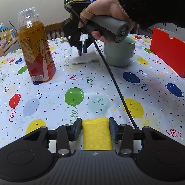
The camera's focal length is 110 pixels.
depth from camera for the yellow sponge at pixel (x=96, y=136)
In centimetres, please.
Maybe 11.9 cm.
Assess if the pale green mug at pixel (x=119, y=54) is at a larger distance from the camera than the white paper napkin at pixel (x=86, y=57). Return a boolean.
false
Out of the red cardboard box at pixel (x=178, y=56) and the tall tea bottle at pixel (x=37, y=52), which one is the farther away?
My answer is the red cardboard box.
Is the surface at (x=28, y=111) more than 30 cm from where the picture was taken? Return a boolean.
false
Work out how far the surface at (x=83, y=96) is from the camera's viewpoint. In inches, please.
Around 8.0 in.
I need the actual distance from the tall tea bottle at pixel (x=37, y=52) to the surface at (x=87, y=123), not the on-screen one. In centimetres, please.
They're about 17.4 cm apart.
